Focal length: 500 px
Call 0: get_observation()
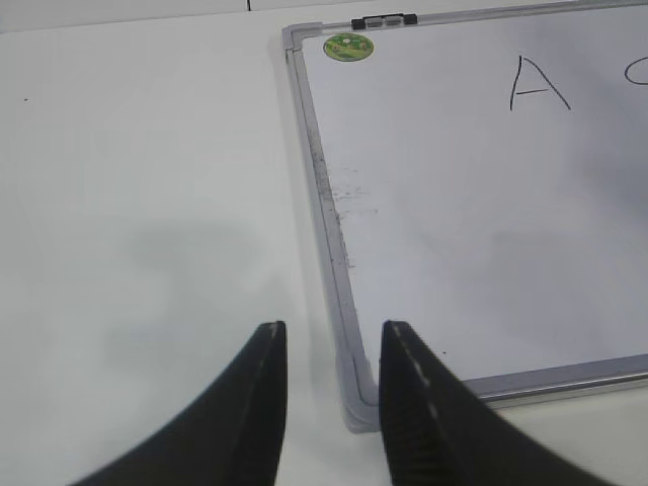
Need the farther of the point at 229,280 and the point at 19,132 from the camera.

The point at 19,132

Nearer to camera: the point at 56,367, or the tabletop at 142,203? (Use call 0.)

The point at 56,367

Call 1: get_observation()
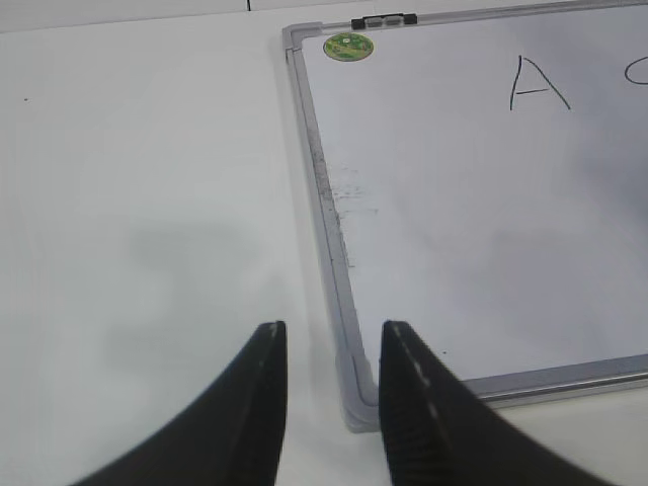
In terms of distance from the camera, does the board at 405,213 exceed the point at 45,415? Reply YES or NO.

YES

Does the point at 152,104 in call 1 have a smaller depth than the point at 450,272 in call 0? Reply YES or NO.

NO

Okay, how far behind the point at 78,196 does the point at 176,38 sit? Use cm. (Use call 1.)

About 15.0 cm

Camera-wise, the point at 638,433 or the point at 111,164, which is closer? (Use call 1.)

The point at 638,433

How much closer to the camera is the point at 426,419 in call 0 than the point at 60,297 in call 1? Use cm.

28.3 cm

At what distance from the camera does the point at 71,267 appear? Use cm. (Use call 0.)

About 37.7 cm

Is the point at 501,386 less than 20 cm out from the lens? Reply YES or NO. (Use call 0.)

NO

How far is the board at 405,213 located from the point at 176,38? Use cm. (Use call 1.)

About 35.4 cm

